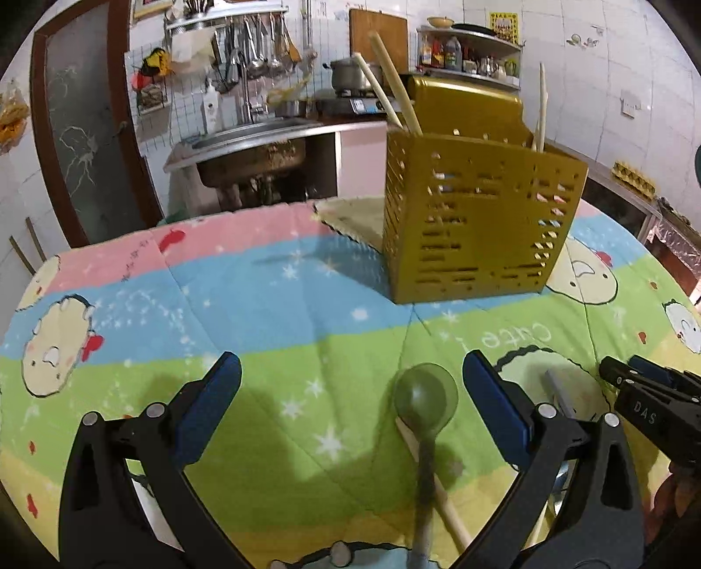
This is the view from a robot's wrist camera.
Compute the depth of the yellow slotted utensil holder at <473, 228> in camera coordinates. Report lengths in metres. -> About 0.168 metres.
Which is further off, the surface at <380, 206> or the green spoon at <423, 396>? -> The surface at <380, 206>.
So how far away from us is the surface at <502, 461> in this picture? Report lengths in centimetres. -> About 10.7 centimetres.
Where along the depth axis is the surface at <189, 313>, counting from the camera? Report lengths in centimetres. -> About 19.4 centimetres.
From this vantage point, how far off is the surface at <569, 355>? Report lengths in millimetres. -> About 155 millimetres.
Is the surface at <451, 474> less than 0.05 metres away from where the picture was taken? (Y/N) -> N.
